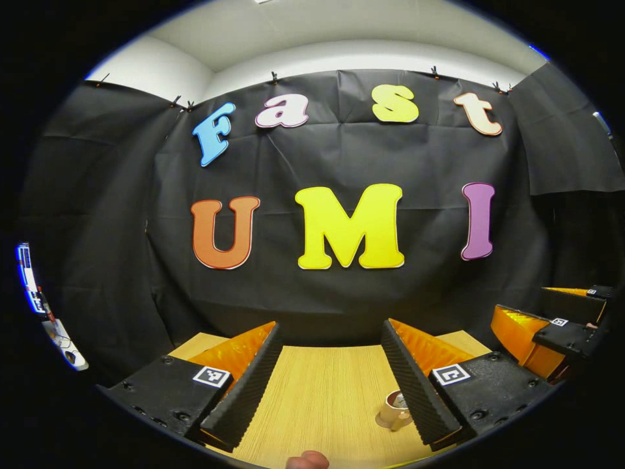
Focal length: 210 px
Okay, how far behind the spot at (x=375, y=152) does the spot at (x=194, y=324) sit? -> 83 mm
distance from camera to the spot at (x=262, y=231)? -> 468 mm
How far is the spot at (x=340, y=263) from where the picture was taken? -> 439 mm
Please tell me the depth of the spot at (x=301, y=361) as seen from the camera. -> 376 mm
